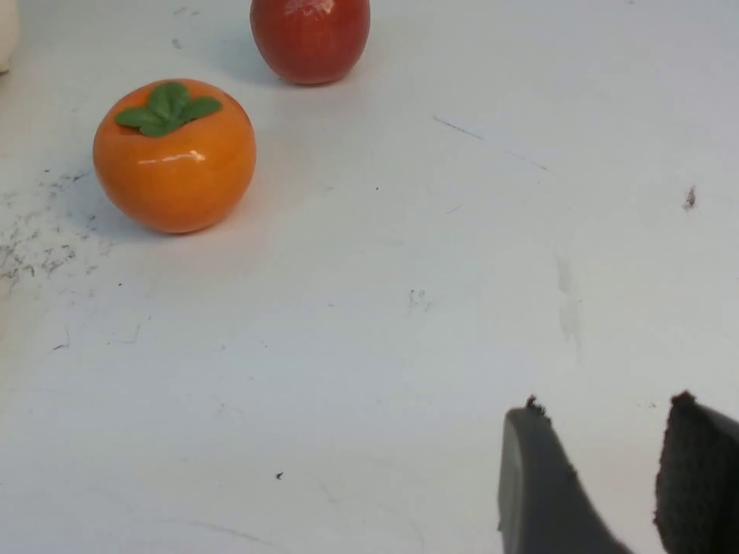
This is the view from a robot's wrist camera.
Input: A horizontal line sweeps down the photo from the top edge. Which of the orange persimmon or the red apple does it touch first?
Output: The red apple.
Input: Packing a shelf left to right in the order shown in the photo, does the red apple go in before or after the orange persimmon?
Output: After.
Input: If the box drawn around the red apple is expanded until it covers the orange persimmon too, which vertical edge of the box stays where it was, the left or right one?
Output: Right.
